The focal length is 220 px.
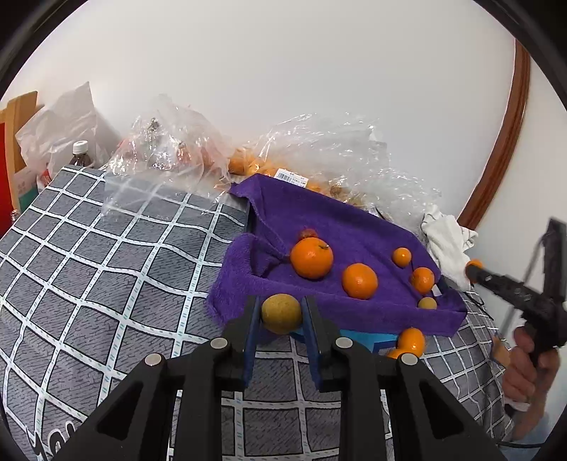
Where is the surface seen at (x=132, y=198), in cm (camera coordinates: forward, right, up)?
(20.5, -17.1, 5.6)

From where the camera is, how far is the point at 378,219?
357mm

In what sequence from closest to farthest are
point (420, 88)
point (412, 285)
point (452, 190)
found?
point (412, 285)
point (420, 88)
point (452, 190)

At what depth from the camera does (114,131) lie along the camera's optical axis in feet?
1.147

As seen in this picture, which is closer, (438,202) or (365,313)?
(365,313)

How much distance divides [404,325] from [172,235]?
0.255 metres

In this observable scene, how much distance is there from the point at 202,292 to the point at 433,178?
0.644 meters

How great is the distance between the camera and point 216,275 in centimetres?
17.9

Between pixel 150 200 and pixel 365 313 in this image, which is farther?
pixel 150 200

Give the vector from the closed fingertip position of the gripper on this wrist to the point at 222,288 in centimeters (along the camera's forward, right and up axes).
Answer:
(2.7, -4.3, 0.3)

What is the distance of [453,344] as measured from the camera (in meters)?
0.218

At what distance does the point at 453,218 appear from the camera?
1.310ft

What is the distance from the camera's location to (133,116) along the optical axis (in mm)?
341

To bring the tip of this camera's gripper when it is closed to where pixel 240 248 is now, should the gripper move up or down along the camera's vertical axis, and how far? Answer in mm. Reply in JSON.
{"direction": "up", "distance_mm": 33}

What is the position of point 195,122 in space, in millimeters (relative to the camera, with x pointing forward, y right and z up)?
(280, -132, 193)

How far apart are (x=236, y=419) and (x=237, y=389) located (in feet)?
0.205

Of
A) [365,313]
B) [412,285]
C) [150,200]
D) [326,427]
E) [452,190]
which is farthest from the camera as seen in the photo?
[452,190]

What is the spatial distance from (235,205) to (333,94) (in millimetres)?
327

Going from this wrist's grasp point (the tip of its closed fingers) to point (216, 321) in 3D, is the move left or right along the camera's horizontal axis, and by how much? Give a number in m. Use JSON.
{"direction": "left", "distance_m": 0.046}

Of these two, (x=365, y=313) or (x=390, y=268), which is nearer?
(x=365, y=313)

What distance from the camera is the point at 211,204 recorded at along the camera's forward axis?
0.257 m

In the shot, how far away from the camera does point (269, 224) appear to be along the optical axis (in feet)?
0.883

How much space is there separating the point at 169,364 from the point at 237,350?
28 millimetres

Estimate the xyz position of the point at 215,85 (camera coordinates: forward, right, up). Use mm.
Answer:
(335, -131, 324)

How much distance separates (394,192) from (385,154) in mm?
93

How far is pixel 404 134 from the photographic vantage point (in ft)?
1.374

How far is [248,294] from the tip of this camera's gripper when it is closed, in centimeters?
2.6
